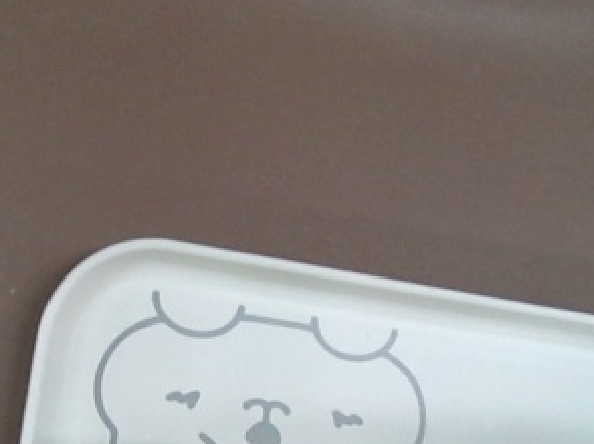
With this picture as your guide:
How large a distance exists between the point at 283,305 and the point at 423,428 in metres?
0.06

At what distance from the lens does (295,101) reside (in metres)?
0.26

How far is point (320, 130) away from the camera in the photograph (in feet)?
0.86

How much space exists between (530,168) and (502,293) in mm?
46

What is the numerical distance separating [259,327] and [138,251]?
0.04 meters

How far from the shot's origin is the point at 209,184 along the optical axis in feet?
0.81

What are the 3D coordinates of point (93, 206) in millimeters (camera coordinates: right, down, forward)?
(-61, -4, 234)

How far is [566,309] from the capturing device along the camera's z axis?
271mm

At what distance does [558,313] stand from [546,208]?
0.128 feet

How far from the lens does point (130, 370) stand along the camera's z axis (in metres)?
0.22

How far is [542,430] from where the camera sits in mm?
255

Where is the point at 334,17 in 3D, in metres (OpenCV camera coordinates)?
(0.012, -0.068, 0.272)

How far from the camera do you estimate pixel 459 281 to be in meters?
0.26

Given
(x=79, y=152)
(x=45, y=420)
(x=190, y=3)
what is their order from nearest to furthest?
(x=45, y=420) → (x=79, y=152) → (x=190, y=3)

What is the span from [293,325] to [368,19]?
0.357 feet

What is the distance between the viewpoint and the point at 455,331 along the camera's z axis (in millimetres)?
254

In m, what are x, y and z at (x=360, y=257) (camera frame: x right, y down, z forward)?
(0.020, 0.012, 0.255)

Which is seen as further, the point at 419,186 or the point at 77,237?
the point at 419,186

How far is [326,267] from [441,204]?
0.05 m

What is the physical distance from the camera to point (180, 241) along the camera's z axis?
23.9cm

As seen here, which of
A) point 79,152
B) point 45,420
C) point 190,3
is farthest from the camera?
point 190,3

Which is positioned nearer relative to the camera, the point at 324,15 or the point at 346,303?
the point at 346,303
